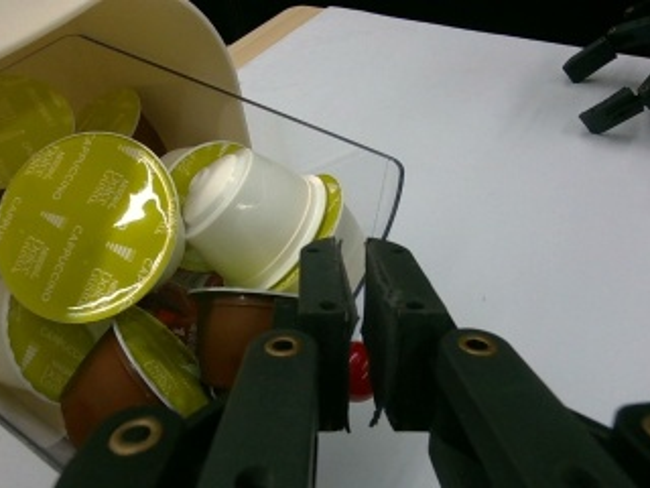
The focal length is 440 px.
From the look of it, pixel <642, 68> is 45 centimetres from the camera.
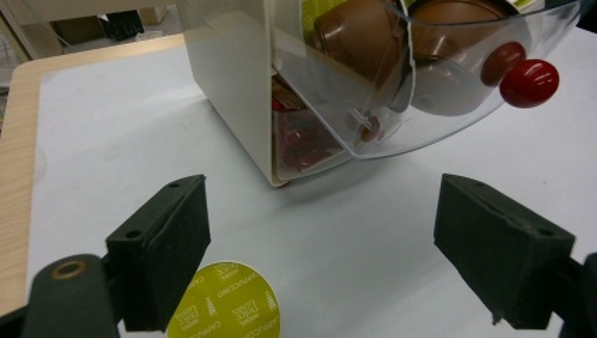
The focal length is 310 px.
From the look of it, pixel <293, 311> is 17 centimetres from the camera.
